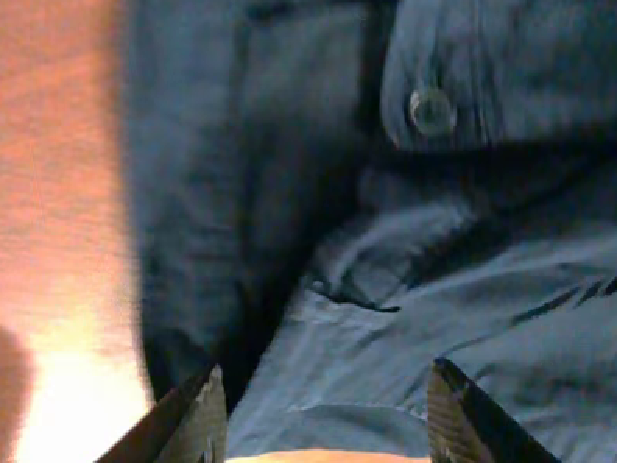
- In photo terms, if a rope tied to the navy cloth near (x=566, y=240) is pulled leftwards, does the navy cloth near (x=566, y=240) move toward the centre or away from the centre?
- toward the centre
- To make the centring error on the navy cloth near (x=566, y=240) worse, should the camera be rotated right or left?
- left
